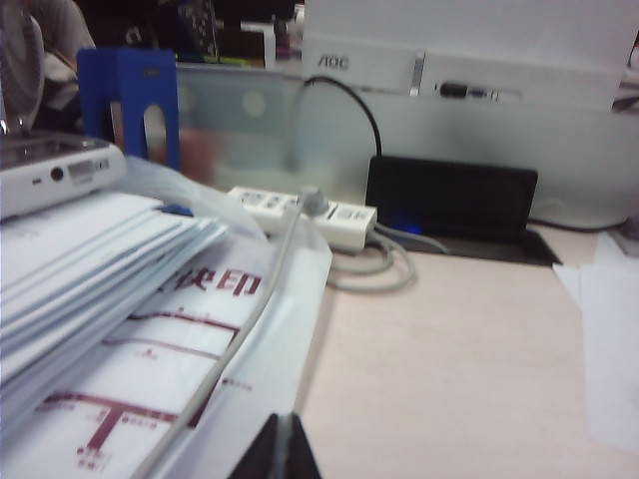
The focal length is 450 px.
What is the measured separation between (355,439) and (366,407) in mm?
30

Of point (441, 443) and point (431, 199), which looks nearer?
point (441, 443)

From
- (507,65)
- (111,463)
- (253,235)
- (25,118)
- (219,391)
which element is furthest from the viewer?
(507,65)

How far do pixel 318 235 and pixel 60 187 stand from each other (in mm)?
252

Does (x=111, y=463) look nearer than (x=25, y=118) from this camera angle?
Yes

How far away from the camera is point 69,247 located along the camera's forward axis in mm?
342

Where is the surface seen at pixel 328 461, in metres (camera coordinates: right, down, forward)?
(0.001, 0.139, 0.286)

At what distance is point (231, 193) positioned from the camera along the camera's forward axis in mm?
594

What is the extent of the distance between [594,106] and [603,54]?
78 millimetres

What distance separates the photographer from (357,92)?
63.3 cm

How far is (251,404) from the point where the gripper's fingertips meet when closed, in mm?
223

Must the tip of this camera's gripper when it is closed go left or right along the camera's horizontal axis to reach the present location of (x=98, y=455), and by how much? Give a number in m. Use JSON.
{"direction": "left", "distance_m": 0.117}

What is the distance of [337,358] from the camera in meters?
0.374

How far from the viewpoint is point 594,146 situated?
24.88 inches

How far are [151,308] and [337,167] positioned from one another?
0.397 metres

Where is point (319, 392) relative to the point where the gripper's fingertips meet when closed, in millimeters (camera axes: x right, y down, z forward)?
(3, 75, 243)

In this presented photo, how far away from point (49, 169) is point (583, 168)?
655 mm

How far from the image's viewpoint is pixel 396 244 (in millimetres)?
559

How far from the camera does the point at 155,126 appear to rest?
63.0cm

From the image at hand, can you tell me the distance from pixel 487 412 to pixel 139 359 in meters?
0.252

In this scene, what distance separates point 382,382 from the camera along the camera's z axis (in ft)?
1.157

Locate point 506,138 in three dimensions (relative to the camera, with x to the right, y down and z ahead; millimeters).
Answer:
(250, -143, 636)

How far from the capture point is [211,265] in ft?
1.391

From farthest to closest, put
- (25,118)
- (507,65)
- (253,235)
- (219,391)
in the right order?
(507,65), (25,118), (253,235), (219,391)

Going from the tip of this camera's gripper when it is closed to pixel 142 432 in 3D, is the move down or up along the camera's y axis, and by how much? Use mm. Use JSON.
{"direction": "down", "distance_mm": 74}

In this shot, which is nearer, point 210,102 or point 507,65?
point 210,102

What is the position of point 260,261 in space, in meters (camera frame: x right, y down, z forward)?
(-0.066, 0.021, 0.437)
